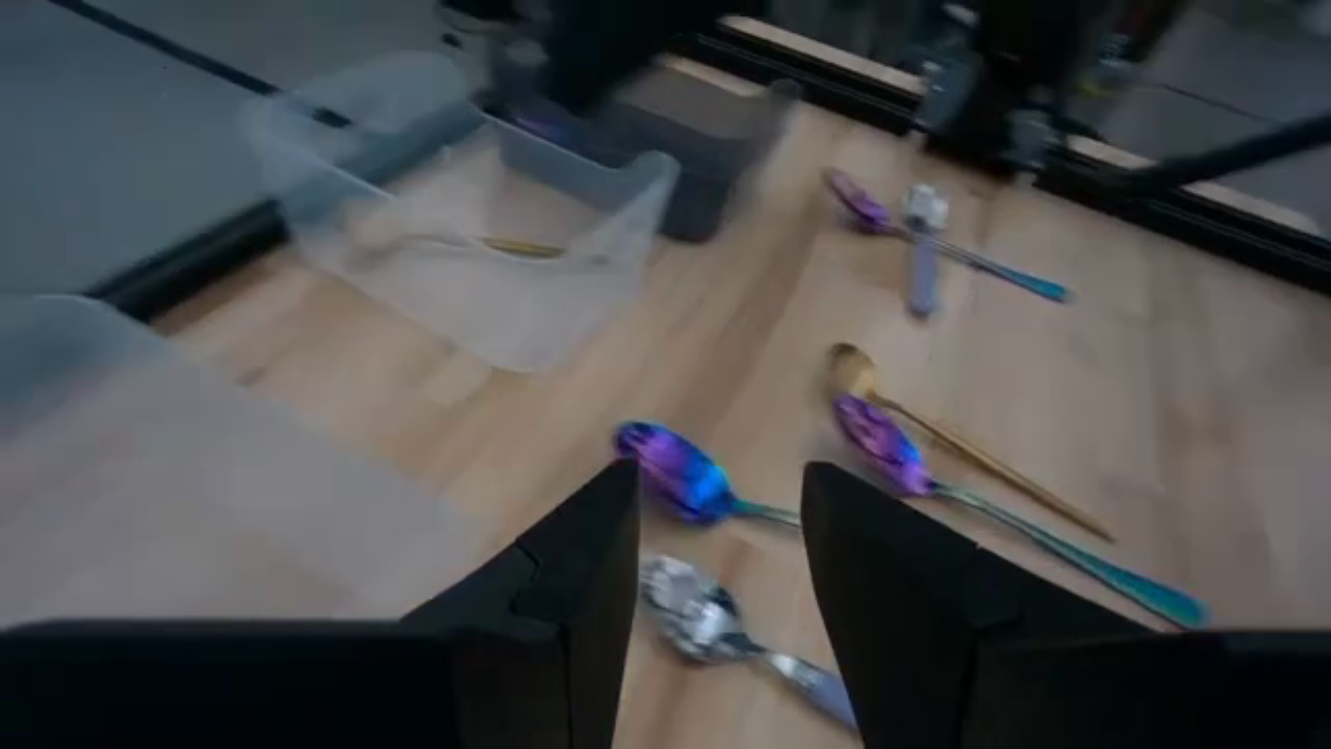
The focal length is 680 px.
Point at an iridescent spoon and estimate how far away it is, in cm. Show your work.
Pixel: (876, 435)
Opposite edges: (836, 418), (1172, 621)
Size in the image = sqrt((1172 - 836)^2 + (621 - 418)^2) = 393 px
Actual size ≈ 18.8 cm
Distance from the camera = focal length * actual size / size in the image = 680 * 18.8 / 393 = 32.5 cm
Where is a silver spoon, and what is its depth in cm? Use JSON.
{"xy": [695, 610], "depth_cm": 26.7}
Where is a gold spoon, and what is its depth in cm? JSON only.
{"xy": [853, 367], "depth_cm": 38.2}
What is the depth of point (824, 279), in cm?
46.9
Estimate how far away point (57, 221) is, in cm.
153.4
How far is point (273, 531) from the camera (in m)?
0.272
